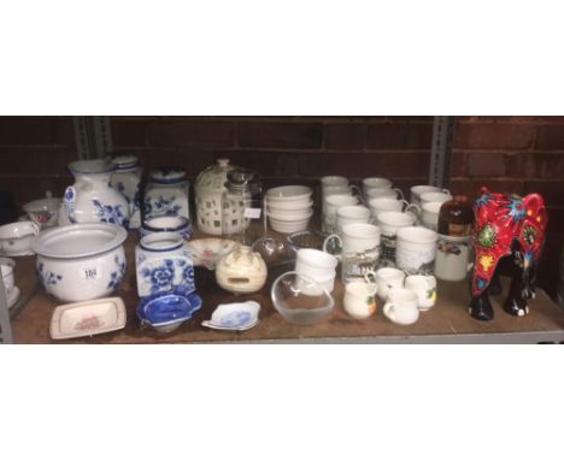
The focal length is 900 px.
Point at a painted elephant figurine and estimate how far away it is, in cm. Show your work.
Pixel: (503, 241)
Opposite edges: (491, 318), (515, 195)
Size in the image = √((515 − 491)² + (318 − 195)²) = 125 px
True size ≈ 25.0 cm
Depth = focal length × true size / size in the image = 900 × 25.0 / 125 = 180.0 cm
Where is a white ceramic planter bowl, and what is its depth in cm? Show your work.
Pixel: (81, 260)
Opposite edges: (37, 269), (123, 252)
Size in the image = √((123 − 37)² + (269 − 252)²) = 88 px
True size ≈ 18.1 cm
Depth = focal length × true size / size in the image = 900 × 18.1 / 88 = 185.1 cm
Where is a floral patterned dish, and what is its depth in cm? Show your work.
Pixel: (88, 318)
Opposite edges: (51, 325), (124, 311)
Size in the image = √((124 − 51)² + (325 − 311)²) = 74 px
True size ≈ 15.2 cm
Depth = focal length × true size / size in the image = 900 × 15.2 / 74 = 184.9 cm
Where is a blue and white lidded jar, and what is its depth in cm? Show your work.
Pixel: (128, 184)
Opposite edges: (123, 155), (136, 228)
Size in the image = √((136 − 123)² + (228 − 155)²) = 74 px
True size ≈ 18.3 cm
Depth = focal length × true size / size in the image = 900 × 18.3 / 74 = 222.6 cm
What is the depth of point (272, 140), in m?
2.472
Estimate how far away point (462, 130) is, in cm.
248.6
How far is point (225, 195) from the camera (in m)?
2.192
